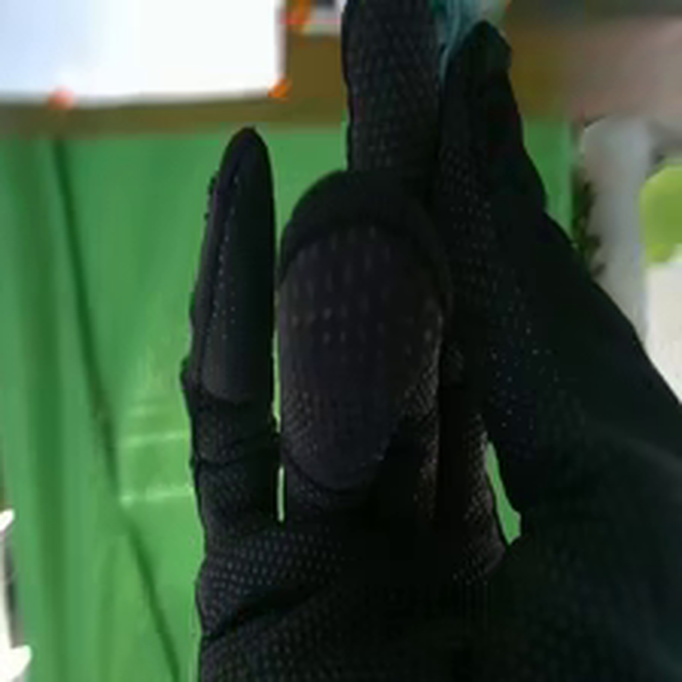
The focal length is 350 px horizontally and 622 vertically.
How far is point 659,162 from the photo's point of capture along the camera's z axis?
227.1 centimetres

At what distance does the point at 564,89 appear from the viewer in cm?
29.6

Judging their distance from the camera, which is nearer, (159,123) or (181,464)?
(159,123)

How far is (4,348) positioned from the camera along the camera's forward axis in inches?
40.72

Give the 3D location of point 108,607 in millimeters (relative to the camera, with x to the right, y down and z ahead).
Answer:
(-791, 505, 1139)

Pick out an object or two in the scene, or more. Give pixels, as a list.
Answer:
- blue-green flower (455,22)

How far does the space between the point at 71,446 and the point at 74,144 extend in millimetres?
538

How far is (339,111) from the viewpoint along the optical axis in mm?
295

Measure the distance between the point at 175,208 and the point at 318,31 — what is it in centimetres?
107.3

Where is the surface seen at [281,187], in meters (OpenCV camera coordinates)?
(-0.207, -0.281, 1.134)

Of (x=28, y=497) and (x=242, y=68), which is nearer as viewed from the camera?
(x=242, y=68)

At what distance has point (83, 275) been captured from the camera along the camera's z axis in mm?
1091

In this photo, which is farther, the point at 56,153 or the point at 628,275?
the point at 628,275

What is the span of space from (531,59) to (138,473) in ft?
4.136

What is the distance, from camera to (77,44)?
19.3cm

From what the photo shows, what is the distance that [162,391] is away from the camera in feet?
3.741

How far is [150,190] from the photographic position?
1111 mm

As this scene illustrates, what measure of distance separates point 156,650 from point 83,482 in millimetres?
400
